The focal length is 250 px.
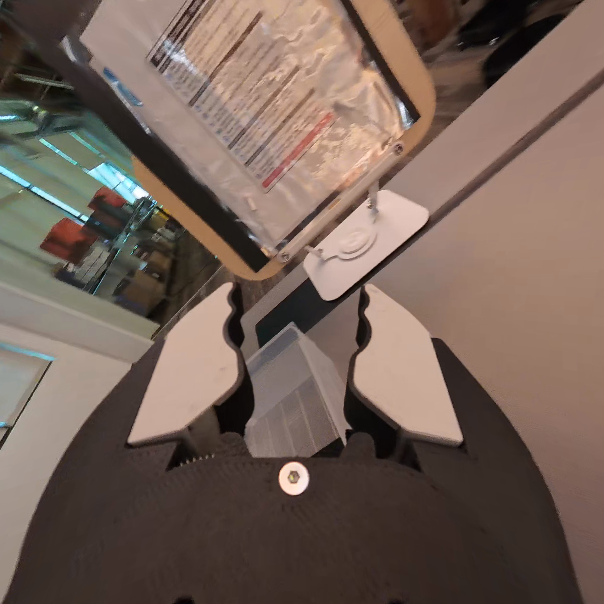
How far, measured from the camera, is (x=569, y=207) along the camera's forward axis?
28.4cm

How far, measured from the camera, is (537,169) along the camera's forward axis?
0.329 m

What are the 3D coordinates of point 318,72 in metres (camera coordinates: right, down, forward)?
(0.019, -0.259, 0.286)

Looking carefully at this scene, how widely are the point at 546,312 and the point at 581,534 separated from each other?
0.579ft

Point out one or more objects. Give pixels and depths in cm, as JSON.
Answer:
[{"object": "framed sign stand", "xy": [261, 114], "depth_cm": 29.9}, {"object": "translucent plastic box", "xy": [294, 386], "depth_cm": 41.1}, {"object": "white base plate", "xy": [365, 242], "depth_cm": 45.7}, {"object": "grey table", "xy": [507, 294], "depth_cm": 28.2}]

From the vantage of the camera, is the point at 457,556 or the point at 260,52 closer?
the point at 457,556

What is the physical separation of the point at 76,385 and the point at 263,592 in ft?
11.198

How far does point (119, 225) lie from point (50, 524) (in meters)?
4.864

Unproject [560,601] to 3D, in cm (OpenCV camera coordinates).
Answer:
(4.0, 4.6, 3.9)

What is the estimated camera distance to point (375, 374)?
0.076 meters

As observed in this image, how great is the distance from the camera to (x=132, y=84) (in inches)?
10.94

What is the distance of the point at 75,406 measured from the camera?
238.4 centimetres

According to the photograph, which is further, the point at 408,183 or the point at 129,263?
the point at 129,263

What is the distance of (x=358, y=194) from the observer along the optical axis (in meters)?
0.321

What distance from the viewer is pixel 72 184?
15.662 feet

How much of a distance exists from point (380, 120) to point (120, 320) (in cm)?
362.8

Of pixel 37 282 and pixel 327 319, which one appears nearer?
pixel 327 319

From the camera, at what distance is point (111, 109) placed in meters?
0.289
